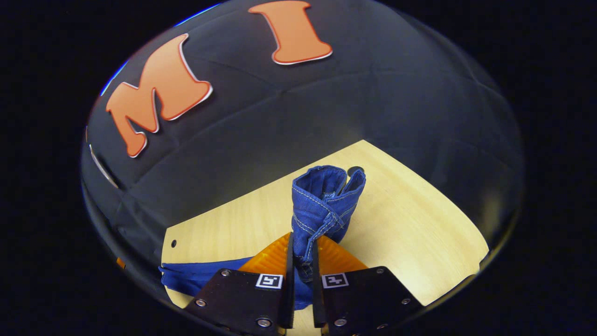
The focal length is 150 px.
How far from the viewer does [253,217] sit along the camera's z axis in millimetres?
417

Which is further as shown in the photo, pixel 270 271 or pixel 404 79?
pixel 404 79

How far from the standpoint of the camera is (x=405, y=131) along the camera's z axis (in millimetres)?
555

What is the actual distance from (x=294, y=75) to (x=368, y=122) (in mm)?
324

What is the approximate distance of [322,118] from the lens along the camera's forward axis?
41.7 centimetres

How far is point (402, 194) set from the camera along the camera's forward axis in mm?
297

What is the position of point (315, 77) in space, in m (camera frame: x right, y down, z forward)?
(0.043, -0.284, 0.320)

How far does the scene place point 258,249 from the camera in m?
0.314

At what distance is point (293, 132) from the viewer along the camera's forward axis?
0.422 meters

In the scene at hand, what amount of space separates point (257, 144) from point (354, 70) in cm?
39.1

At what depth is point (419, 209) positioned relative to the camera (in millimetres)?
245

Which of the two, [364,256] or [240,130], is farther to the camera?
[240,130]

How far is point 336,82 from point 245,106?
0.260 metres

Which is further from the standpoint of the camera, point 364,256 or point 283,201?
point 283,201

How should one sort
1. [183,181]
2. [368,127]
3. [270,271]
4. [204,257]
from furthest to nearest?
[368,127], [183,181], [204,257], [270,271]

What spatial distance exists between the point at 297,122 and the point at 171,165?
1.388 feet

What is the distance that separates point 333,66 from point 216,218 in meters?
0.679

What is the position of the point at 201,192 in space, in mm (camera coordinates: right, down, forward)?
(-354, 87, 454)

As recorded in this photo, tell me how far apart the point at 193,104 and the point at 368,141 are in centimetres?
60.3

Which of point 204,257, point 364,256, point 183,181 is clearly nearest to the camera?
point 364,256

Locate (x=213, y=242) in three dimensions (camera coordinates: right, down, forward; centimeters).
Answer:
(-27.7, 25.8, 37.3)

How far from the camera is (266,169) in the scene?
481 millimetres

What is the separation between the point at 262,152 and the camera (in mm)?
435
